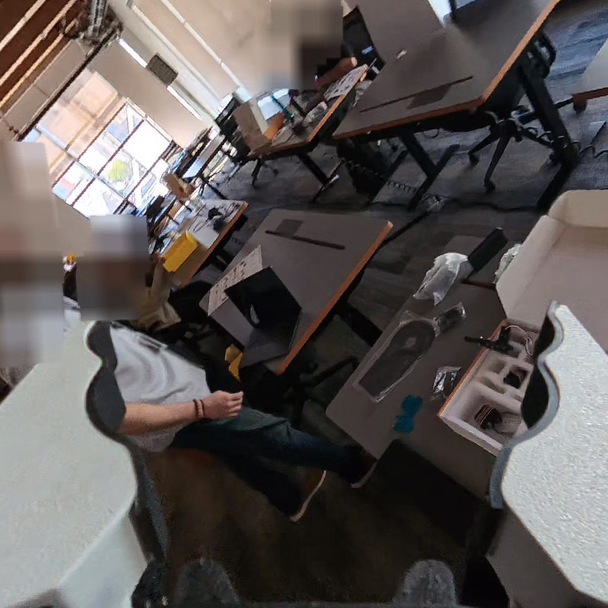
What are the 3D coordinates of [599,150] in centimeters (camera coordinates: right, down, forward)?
(153.5, -78.9, 226.7)

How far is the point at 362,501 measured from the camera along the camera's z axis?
2041mm

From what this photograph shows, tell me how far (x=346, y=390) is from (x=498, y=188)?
1880 millimetres

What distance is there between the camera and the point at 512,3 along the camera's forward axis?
2.191m

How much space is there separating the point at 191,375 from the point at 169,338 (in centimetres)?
239.8

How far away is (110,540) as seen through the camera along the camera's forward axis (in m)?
0.065

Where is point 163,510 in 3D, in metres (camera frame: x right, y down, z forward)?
(-0.979, 1.459, 3.083)

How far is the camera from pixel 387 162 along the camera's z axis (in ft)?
12.555

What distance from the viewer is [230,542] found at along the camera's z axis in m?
2.437

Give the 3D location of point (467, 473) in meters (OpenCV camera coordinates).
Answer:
(0.373, 0.385, 0.962)

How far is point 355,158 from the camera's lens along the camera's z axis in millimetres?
3667

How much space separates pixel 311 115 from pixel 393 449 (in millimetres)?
2908

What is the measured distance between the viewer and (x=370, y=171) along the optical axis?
11.047 ft

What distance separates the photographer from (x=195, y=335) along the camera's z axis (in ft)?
13.688

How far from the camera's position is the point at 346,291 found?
5.881 ft
